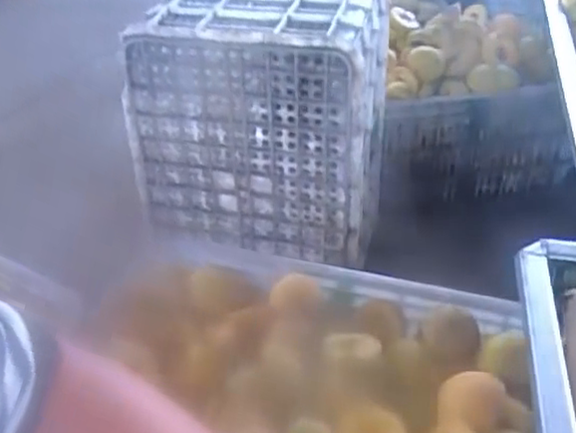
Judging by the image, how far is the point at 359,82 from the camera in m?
0.898

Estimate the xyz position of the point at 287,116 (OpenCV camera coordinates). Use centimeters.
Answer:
(-0.1, -14.6, 95.5)

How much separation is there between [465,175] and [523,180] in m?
0.130

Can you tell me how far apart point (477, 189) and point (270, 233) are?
677 mm

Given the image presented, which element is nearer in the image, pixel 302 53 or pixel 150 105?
pixel 302 53

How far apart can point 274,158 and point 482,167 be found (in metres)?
0.692

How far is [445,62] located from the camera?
1439 mm

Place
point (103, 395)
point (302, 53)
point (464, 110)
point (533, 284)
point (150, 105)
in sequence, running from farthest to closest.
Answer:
1. point (464, 110)
2. point (150, 105)
3. point (302, 53)
4. point (533, 284)
5. point (103, 395)

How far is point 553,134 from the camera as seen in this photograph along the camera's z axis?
4.687 ft

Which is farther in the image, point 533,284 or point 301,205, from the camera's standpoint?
point 301,205

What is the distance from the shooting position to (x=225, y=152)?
3.332ft

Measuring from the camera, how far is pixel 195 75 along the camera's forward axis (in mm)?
969

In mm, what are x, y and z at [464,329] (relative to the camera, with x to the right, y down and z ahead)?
(219, 140, 818)

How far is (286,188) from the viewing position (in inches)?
40.70

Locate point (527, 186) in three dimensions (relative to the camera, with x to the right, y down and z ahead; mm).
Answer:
(560, -71, 1541)

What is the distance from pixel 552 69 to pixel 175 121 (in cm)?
80.2

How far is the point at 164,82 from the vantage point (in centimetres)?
97.2

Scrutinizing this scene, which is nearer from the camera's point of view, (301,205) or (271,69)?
(271,69)

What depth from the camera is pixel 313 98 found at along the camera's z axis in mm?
928

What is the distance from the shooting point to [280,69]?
2.978 ft

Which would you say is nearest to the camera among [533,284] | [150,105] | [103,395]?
[103,395]

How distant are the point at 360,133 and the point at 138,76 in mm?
346

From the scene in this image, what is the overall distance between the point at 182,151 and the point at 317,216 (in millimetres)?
238
